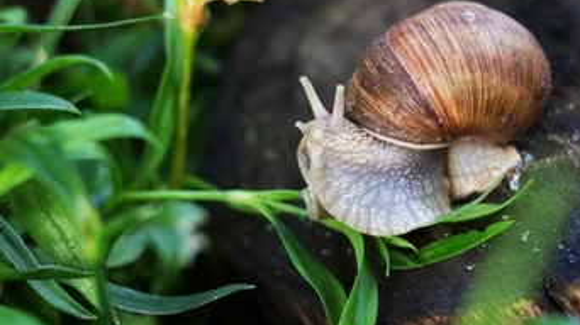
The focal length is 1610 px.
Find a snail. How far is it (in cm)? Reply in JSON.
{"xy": [423, 121], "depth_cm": 28.6}
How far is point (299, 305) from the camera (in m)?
0.287
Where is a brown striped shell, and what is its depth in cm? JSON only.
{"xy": [450, 78], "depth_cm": 28.1}
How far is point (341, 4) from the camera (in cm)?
35.0
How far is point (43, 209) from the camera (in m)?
0.267
